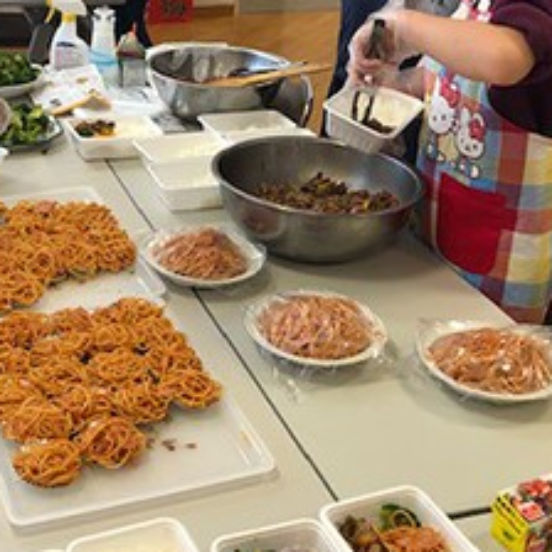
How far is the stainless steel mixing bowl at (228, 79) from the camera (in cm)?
235.5
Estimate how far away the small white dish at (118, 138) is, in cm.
212.3
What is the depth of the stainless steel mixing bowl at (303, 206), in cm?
171.7
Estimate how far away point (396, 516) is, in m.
1.13
